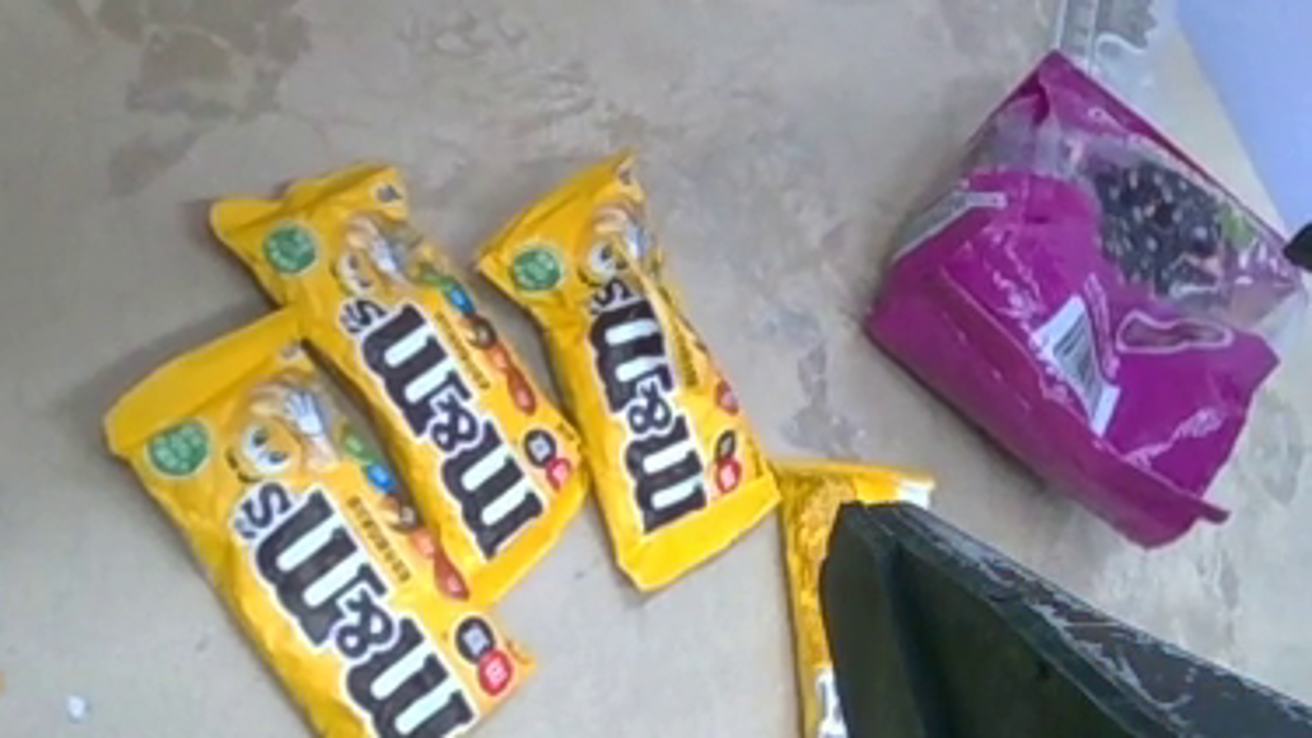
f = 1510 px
| camera depth of the magenta bag near (1086, 309) | 500 millimetres. |
| depth to the packet near (260, 466) | 383 millimetres. |
| the magenta bag near (1086, 309) - width | 128 millimetres. |
